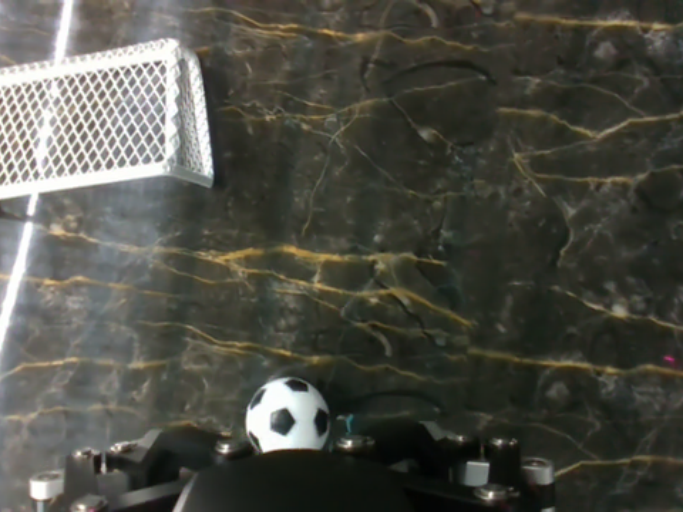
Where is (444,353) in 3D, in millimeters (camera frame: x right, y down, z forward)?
(45, 43, 288)

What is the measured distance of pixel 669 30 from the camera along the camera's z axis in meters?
0.282

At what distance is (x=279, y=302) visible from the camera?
0.294 m

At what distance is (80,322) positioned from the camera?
30.0 cm

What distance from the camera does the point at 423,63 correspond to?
0.289 m

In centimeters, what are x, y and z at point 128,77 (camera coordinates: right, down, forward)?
(-9.9, -8.3, 29.4)

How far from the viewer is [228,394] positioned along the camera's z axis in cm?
29.5

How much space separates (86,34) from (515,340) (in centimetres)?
24.4

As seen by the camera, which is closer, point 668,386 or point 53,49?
point 668,386

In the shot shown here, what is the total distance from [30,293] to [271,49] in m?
0.163

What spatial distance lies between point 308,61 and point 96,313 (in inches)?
6.07

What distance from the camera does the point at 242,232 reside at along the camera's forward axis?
0.968 feet

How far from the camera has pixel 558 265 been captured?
0.285 metres

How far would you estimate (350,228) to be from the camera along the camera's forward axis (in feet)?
0.955

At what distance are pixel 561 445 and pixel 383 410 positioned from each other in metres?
0.077

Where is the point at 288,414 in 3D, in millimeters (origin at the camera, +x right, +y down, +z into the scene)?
(-22, 64, 260)

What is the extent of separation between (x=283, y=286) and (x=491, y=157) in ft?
0.357

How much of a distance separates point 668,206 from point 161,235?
0.223 meters

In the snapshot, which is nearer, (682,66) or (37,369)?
(682,66)

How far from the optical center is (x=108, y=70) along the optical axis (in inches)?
11.61
